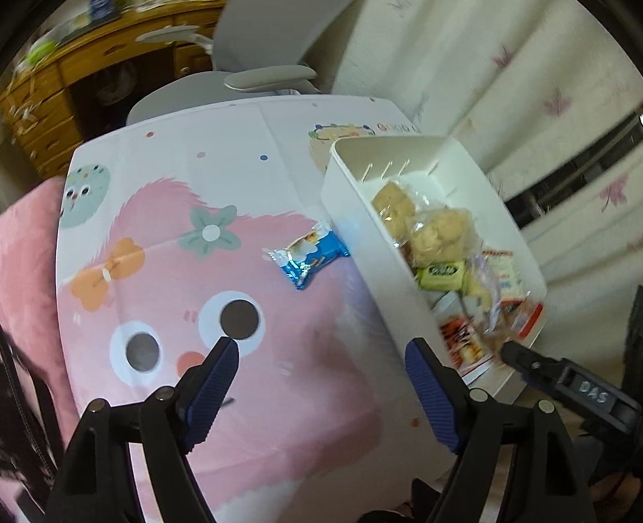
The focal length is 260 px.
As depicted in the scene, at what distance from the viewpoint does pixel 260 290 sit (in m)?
0.270

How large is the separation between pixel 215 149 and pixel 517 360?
42.3cm

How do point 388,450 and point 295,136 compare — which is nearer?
point 388,450

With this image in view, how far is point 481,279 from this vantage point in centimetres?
25.6

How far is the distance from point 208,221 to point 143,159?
16.2cm

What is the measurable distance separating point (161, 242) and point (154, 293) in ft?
0.199

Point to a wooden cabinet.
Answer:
(45, 101)

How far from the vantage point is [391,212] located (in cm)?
31.9

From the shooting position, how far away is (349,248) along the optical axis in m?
0.303

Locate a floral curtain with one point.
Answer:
(511, 71)

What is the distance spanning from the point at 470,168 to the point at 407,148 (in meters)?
0.114

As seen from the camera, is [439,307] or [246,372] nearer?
[246,372]

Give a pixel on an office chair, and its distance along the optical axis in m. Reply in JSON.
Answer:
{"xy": [270, 77], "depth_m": 0.416}

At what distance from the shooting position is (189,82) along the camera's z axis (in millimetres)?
657

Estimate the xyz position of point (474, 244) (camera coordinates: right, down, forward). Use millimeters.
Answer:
(206, -25, 309)

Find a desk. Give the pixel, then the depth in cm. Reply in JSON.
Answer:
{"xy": [244, 126], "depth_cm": 36.3}

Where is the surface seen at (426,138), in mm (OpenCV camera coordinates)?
(153, -182, 332)

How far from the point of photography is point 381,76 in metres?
0.485

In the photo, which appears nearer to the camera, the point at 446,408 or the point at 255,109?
the point at 446,408

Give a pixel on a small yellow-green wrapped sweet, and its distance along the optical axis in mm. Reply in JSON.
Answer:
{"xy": [443, 274], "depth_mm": 294}

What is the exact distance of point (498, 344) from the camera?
0.248m

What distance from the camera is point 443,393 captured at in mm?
71
